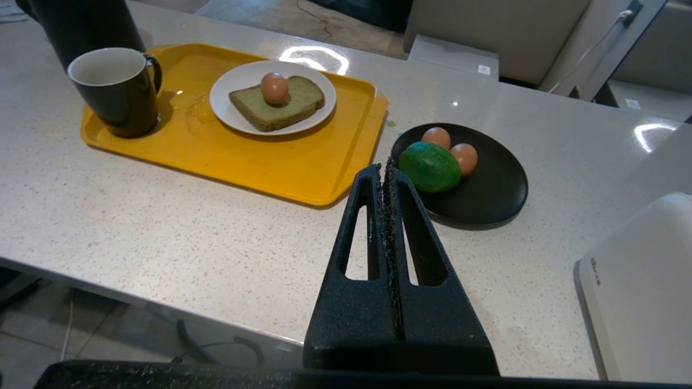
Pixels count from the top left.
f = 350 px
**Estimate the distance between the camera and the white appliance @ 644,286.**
322 mm

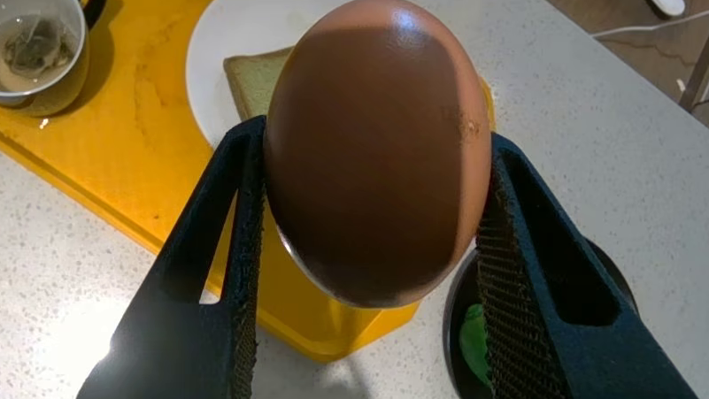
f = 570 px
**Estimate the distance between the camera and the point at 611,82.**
606 mm

